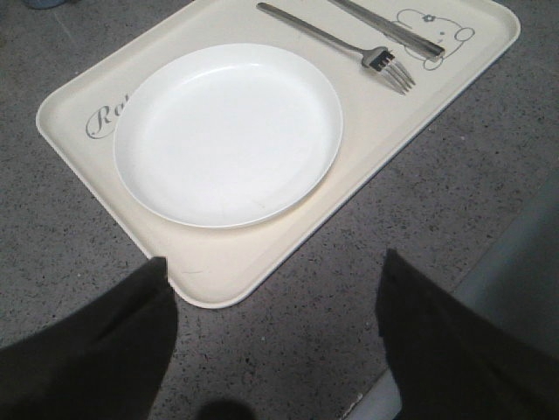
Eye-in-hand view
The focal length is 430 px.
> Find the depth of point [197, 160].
Approximately 35.3 cm
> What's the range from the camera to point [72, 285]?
Approximately 30.9 cm
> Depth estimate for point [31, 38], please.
Approximately 46.4 cm
